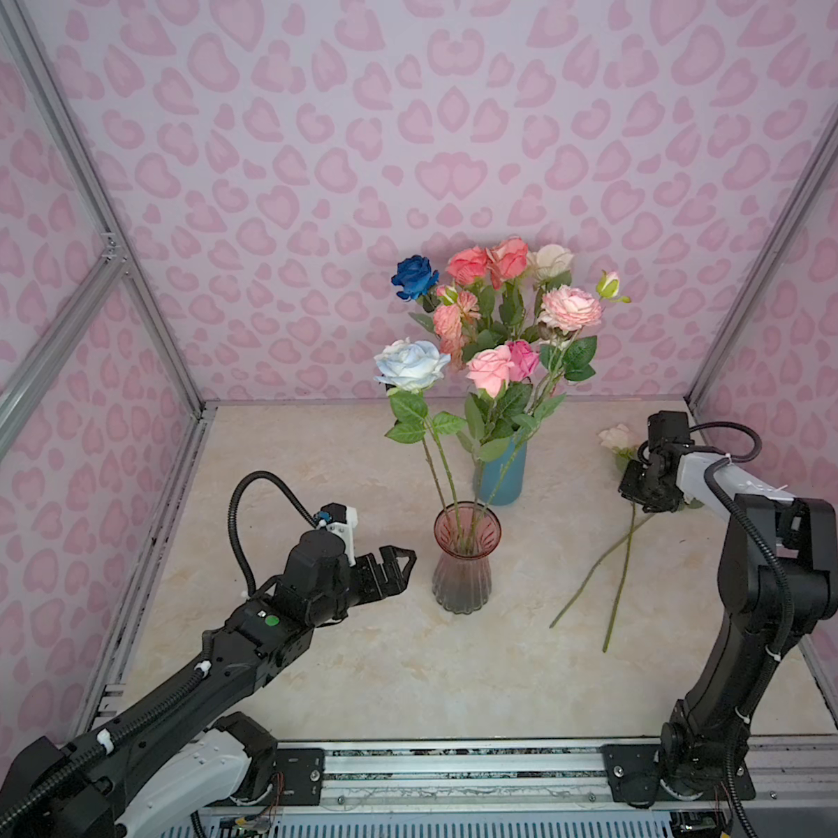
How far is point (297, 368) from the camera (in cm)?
119.5
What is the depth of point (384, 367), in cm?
64.3
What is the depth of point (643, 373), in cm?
121.5
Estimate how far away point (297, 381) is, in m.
1.228
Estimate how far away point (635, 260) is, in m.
1.003
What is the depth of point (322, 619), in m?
0.661
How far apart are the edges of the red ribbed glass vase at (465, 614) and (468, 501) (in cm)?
20.5
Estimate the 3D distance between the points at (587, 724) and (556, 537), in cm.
31.9
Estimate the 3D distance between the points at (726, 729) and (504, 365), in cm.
51.2
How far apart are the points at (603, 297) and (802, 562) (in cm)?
36.4
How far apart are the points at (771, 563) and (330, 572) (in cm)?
46.3
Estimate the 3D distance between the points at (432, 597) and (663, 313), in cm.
75.1
